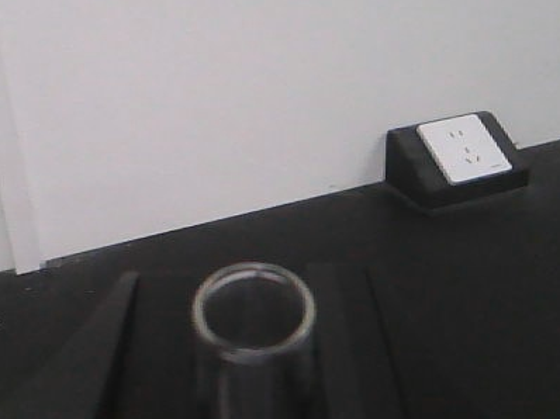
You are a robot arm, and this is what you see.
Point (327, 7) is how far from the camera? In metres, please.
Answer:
Approximately 0.741 metres
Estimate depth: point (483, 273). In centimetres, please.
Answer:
Approximately 69.5 centimetres
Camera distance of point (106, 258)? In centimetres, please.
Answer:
Approximately 73.4 centimetres
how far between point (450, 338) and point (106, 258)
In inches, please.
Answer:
Approximately 14.0 inches
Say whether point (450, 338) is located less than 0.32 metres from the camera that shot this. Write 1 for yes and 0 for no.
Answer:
0
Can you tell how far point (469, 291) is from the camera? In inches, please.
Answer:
Approximately 26.4 inches
